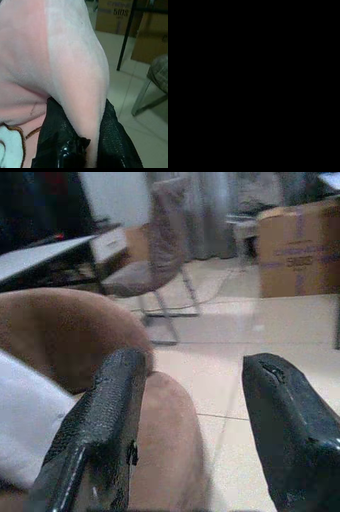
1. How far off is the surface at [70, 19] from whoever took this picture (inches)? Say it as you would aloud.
three inches
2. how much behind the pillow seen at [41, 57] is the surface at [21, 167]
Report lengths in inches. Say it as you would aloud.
one inch
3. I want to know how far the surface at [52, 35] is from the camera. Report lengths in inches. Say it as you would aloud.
three inches
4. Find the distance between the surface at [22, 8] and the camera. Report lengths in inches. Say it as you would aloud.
three inches
